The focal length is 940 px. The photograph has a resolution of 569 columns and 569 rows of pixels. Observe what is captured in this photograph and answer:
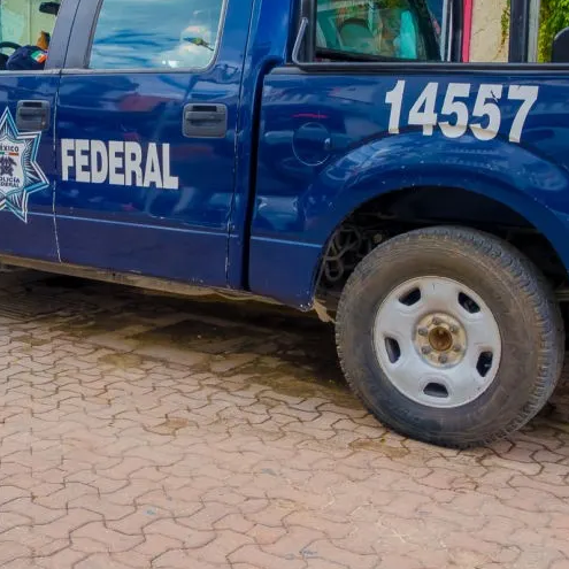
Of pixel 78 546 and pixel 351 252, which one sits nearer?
pixel 78 546

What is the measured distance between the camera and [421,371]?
3.79 m

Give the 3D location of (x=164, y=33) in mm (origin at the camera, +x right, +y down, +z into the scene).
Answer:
(-562, -1182, 4375)

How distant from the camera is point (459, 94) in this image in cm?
353

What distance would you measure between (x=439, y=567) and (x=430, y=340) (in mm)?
1076

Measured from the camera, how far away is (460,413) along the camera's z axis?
12.2 ft

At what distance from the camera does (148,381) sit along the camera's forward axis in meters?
4.51

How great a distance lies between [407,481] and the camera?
139 inches

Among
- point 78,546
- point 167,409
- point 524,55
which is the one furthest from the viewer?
point 167,409

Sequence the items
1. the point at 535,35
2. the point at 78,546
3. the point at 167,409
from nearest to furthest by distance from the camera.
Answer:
the point at 78,546 → the point at 167,409 → the point at 535,35

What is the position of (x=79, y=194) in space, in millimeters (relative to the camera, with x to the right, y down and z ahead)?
(-996, -436, 4532)

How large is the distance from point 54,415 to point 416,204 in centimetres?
179

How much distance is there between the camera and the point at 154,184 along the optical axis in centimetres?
428

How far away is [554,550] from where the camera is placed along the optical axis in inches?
121

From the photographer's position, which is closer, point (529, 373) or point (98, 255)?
point (529, 373)

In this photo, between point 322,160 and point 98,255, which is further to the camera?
point 98,255

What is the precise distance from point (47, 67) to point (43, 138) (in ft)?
1.22

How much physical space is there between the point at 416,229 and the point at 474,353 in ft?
1.91

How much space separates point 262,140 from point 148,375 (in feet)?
4.40

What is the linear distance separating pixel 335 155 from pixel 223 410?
1.22 meters

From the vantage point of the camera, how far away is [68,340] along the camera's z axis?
511cm

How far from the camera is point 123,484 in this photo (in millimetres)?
3368

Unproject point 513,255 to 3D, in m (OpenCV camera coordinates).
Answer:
(0.86, -0.11, 3.63)
